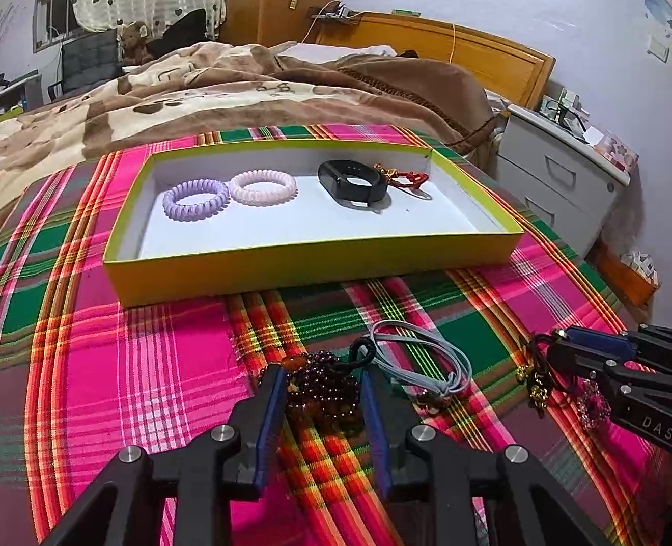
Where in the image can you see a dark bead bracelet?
(325, 389)

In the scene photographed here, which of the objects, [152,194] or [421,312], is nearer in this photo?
[421,312]

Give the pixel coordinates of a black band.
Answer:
(353,183)

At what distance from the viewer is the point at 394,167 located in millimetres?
307

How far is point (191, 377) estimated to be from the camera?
0.128m

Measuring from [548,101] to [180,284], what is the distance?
1.304 meters

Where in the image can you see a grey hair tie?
[424, 359]

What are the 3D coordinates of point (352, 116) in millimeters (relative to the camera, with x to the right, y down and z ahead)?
(38, -354, 646)

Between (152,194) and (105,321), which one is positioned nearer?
(105,321)

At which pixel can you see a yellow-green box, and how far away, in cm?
(309, 262), 16.7 cm

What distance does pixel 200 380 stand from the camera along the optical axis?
12.8 centimetres

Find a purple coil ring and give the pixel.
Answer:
(196,193)

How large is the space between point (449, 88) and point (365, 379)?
0.921 m

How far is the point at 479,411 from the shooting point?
0.447ft

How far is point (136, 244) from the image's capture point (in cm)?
18.1

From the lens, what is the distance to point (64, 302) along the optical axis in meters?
0.141

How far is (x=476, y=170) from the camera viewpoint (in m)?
0.385

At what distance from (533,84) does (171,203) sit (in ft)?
4.262

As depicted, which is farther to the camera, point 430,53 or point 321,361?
point 430,53

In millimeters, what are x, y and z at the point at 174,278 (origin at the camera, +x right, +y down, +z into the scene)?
(-83, 2, 145)

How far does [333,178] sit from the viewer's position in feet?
0.805

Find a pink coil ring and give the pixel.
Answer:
[263,187]

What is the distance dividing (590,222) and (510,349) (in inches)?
30.79
